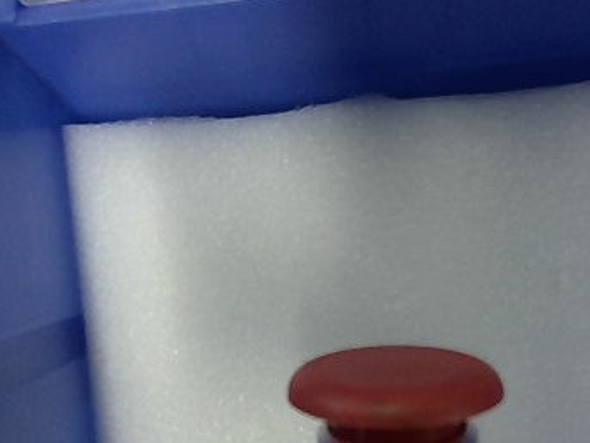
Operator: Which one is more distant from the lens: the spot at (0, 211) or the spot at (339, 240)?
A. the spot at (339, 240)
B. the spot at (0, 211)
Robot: A
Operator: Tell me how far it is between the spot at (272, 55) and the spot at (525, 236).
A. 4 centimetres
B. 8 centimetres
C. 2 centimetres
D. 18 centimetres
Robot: B
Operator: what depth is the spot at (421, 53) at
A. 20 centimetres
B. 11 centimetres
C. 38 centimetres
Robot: A
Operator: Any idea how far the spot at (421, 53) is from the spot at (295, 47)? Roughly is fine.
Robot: 3 centimetres
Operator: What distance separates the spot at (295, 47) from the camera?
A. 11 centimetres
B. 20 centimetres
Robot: B
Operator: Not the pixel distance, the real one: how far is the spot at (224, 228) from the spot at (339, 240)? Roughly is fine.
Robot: 3 centimetres
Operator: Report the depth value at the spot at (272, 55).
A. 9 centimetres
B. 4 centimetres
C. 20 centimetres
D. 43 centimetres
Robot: C
